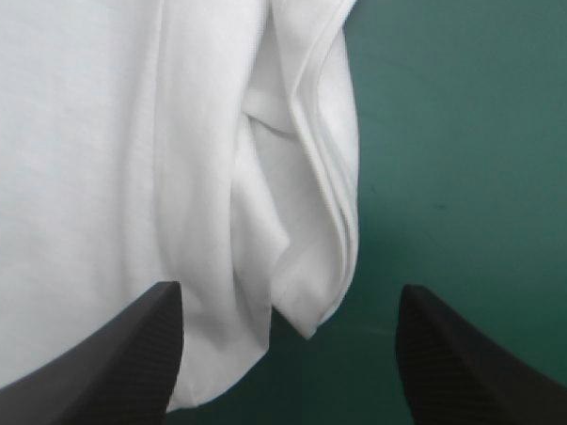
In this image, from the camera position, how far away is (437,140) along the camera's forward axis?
16.3cm

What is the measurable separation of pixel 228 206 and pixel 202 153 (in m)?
0.020

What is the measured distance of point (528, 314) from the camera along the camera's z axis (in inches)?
6.71

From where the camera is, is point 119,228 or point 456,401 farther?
point 119,228

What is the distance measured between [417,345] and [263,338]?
0.237 ft

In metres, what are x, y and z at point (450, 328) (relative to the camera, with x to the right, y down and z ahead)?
(0.034, 0.023, 0.095)

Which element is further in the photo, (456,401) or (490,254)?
(490,254)

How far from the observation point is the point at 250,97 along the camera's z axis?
15.8cm

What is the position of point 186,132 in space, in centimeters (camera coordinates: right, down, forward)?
(-3.2, -2.7, 15.5)

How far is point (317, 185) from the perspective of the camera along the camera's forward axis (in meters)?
0.159

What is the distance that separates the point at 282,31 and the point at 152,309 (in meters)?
0.099

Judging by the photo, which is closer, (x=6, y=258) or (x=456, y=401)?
(x=456, y=401)

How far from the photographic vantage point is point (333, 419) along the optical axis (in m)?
0.176

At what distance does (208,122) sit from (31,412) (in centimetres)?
10.4

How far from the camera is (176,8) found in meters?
0.148

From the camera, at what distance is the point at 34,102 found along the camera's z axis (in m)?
0.156

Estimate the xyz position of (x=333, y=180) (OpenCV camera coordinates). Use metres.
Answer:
(0.017, -0.011, 0.155)

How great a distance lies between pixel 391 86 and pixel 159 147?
0.083m

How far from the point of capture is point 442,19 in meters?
0.158

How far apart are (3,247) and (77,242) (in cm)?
2.5

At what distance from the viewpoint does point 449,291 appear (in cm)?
16.9
